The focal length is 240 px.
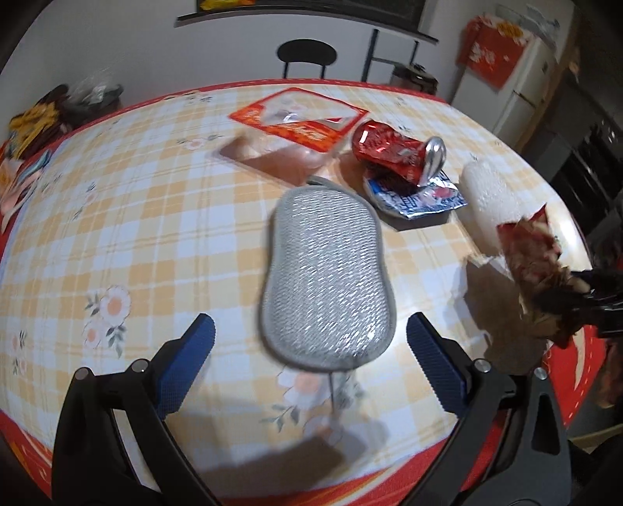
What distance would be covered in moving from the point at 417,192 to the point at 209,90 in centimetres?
45.7

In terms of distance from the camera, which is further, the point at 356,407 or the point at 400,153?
the point at 400,153

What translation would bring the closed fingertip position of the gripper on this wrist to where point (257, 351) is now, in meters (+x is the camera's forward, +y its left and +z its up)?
(0.025, 0.038, -0.037)

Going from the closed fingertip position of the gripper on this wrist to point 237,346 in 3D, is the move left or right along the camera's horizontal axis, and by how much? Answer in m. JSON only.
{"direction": "left", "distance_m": 0.053}

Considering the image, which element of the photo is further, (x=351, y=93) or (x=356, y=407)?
(x=351, y=93)

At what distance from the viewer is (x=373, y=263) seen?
183 mm

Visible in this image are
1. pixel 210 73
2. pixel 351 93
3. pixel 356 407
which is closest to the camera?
pixel 356 407

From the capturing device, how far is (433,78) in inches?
37.31

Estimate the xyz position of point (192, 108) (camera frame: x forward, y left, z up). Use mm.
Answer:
(337, 213, 253)

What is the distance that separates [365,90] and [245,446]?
60.9 cm

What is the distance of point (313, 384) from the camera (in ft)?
0.48

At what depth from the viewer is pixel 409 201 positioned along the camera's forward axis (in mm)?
224

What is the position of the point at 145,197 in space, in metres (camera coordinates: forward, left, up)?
(0.218, 0.188, 0.059)

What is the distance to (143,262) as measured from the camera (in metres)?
0.18

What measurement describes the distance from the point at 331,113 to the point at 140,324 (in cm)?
29.8

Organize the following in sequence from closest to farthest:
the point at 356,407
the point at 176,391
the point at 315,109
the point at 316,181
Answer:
1. the point at 176,391
2. the point at 356,407
3. the point at 316,181
4. the point at 315,109

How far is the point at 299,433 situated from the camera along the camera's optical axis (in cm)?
12.6

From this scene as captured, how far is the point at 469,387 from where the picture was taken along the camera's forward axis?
0.06m

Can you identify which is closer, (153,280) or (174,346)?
(174,346)

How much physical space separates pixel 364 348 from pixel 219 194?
19.5cm

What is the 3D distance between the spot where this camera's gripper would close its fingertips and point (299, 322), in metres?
0.03

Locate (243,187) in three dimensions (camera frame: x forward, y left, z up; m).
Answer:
(0.237, 0.071, 0.065)

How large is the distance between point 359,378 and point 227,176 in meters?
0.23

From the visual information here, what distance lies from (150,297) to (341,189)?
7.85 inches

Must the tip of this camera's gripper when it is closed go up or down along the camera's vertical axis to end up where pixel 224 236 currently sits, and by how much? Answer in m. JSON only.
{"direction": "up", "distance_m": 0.046}

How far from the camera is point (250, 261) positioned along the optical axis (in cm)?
19.3

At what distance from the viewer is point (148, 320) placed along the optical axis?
0.15 m
